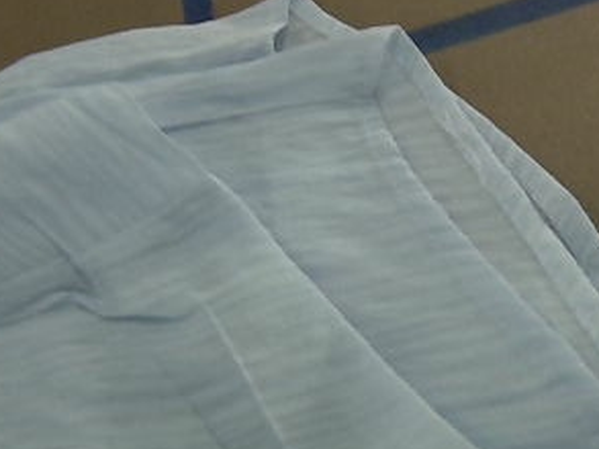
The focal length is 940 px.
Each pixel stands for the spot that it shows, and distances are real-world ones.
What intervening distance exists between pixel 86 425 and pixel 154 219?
0.197ft

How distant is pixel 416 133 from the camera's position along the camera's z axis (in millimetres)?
260

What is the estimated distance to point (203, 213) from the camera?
0.267 meters

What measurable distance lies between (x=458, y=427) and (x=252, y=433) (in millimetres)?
51

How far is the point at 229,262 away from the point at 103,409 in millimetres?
50

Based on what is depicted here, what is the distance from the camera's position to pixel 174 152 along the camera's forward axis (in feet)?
0.919

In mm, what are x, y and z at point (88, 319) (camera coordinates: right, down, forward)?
(-57, 26, 260)

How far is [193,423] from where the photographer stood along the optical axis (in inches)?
9.32

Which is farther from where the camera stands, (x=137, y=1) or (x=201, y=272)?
(x=137, y=1)

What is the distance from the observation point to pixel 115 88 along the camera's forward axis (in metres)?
0.295

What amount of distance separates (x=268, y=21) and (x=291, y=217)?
74 millimetres

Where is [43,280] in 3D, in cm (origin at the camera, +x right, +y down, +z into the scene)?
(-7.1, 1.6, 26.9)

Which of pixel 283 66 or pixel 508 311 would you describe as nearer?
pixel 508 311

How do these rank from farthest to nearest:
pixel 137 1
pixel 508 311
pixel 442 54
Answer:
pixel 137 1 > pixel 442 54 > pixel 508 311

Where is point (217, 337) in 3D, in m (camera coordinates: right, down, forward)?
(-0.021, 0.029, 0.246)

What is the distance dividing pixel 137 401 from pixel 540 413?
10.2cm

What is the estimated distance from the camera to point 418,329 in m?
0.231

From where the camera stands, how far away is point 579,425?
8.17 inches

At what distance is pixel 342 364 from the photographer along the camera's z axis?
0.233 metres

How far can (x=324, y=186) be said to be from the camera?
0.260 m

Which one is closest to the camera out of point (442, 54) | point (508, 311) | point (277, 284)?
point (508, 311)

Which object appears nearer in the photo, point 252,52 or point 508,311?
point 508,311

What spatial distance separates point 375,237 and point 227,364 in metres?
0.050
